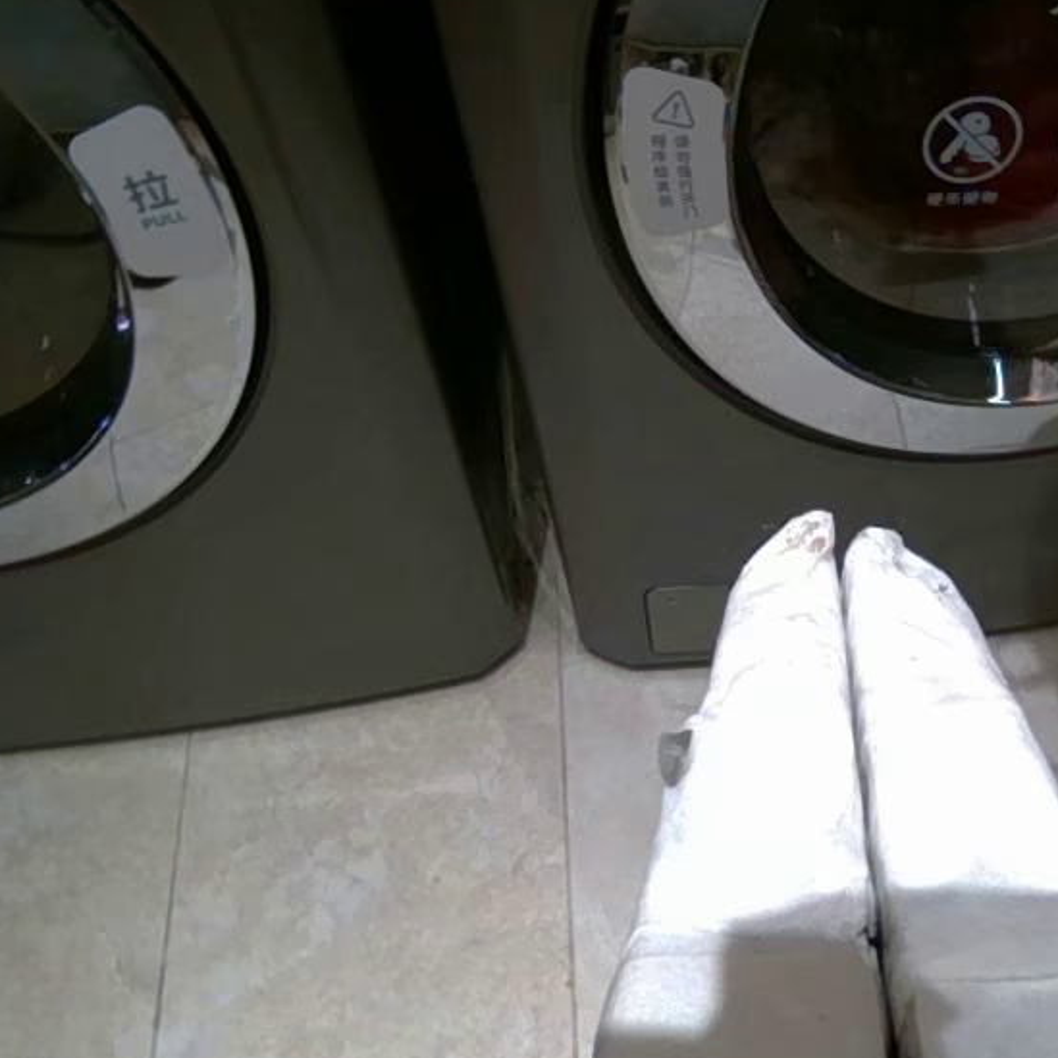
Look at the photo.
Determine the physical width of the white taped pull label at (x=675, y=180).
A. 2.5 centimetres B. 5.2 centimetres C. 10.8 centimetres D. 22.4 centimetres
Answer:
B.
